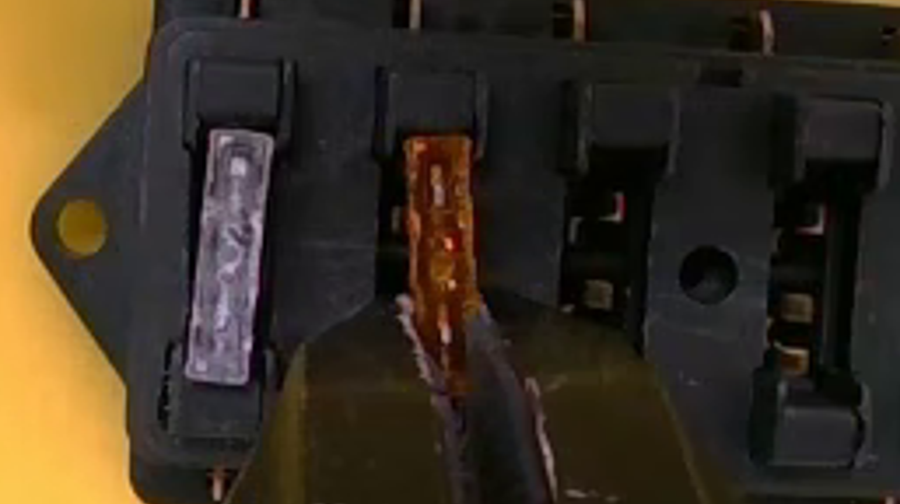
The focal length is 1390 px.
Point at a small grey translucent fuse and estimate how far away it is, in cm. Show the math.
Position in the image: (236, 180)
Edges: (216, 384), (240, 130)
Size in the image = √((240 − 216)² + (384 − 130)²) = 255 px
Physical size ≈ 2.1 cm
Depth = focal length × physical size / size in the image = 1390 × 2.1 / 255 = 11.4 cm
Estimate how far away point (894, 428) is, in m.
0.120
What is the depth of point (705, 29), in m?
0.131
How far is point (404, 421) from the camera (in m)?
0.075
